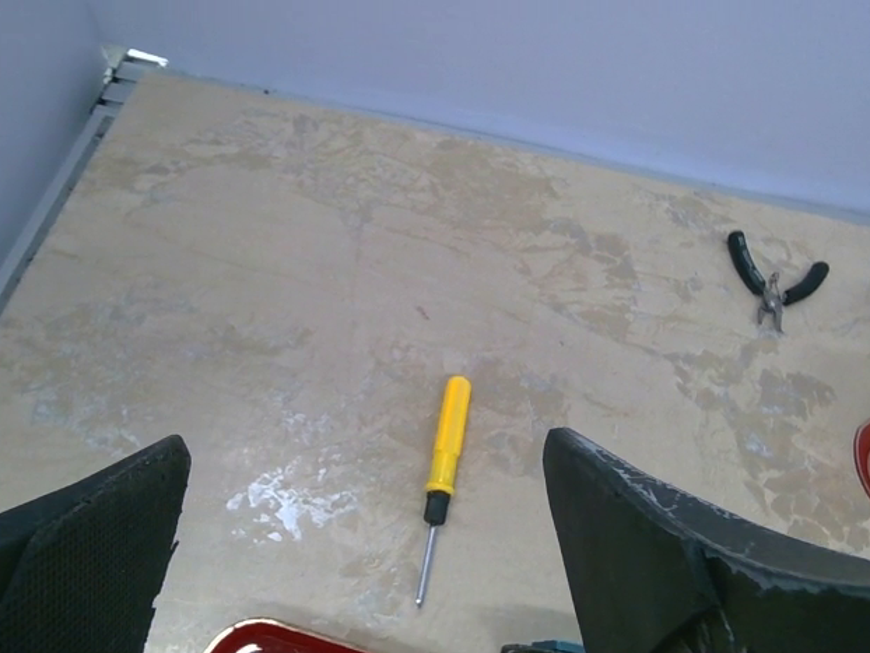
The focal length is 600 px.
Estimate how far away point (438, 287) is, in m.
0.46
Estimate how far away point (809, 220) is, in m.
0.53
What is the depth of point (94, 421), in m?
0.38
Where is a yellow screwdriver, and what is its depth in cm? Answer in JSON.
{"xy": [456, 397], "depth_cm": 39.8}
